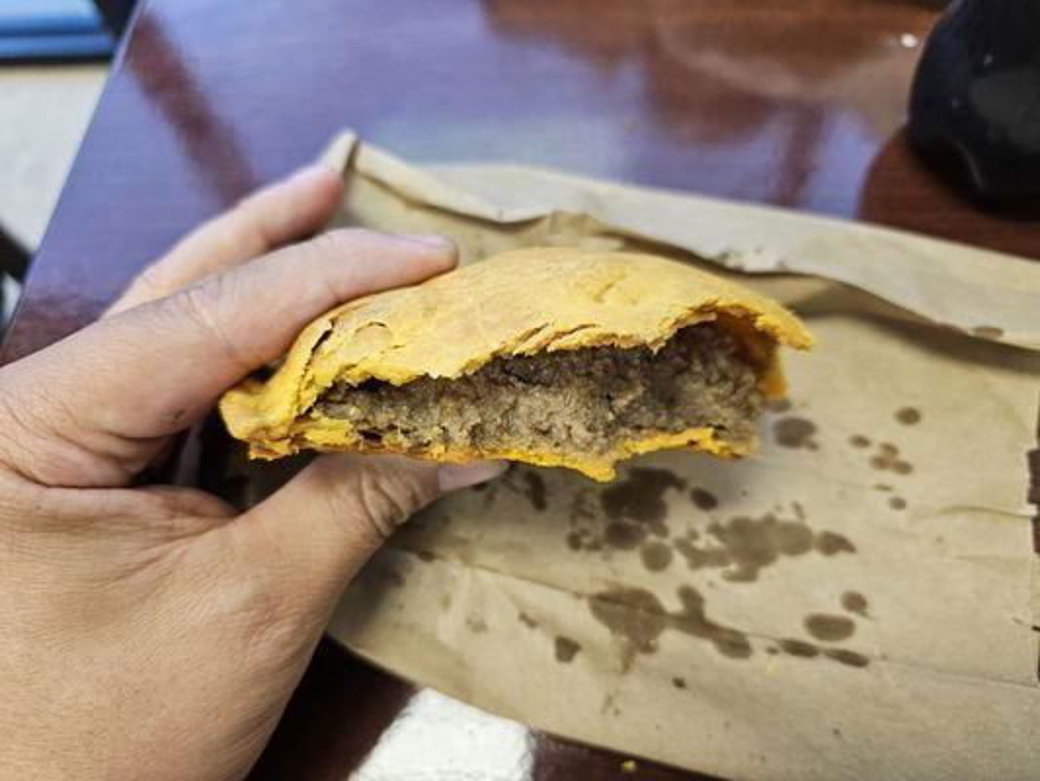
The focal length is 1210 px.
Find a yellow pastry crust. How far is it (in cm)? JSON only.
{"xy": [496, 330], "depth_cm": 24.3}
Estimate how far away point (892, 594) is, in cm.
30.3
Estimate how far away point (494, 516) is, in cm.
32.0
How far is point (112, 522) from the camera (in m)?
0.27
